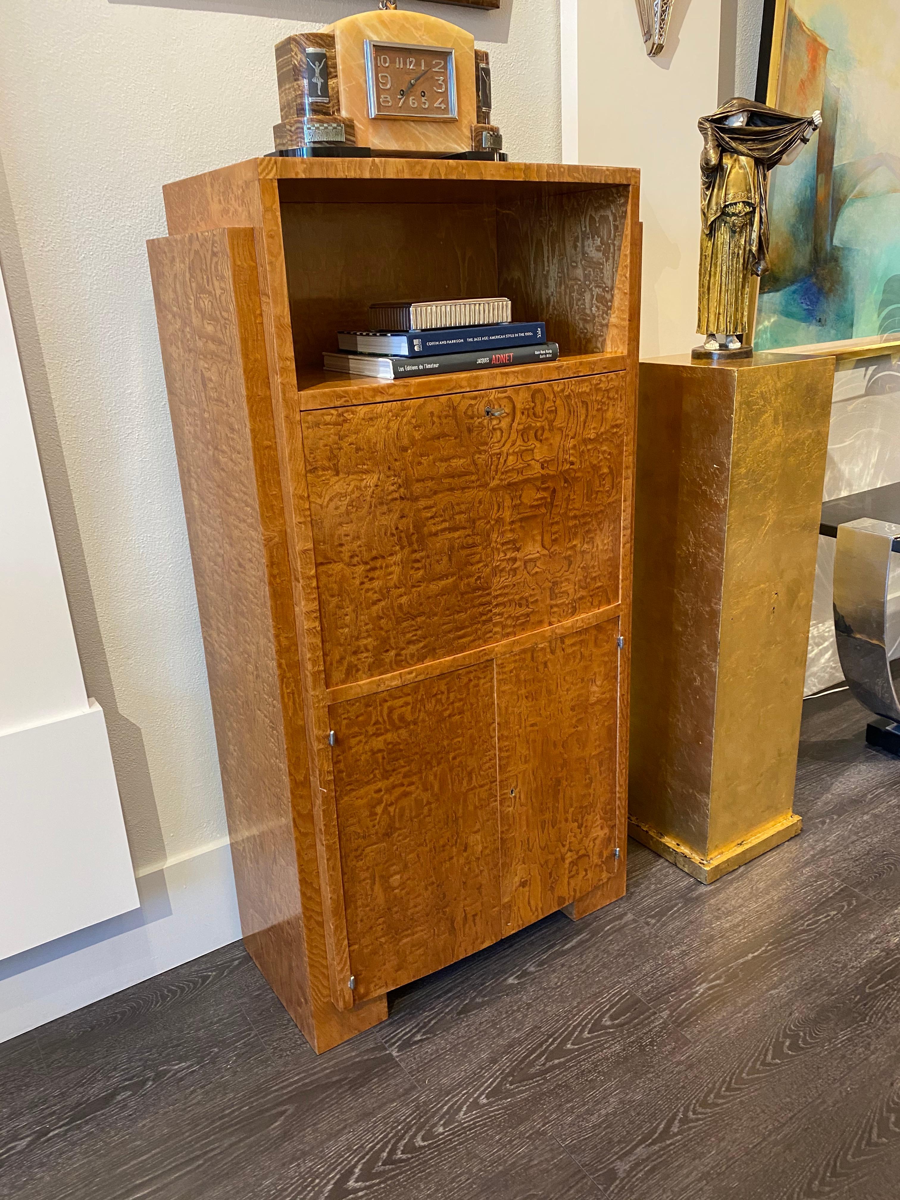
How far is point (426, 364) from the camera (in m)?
1.456
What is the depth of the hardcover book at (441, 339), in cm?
145.5
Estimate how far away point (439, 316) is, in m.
1.464
